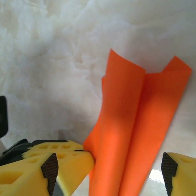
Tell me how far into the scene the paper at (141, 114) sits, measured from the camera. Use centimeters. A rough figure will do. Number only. 12
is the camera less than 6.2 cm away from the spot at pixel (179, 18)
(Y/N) N
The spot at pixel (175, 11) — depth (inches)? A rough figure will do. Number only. 4
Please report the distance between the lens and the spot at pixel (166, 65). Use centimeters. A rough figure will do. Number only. 11
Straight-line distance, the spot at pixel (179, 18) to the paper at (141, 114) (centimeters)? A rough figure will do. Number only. 7
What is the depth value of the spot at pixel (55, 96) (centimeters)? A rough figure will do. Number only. 21
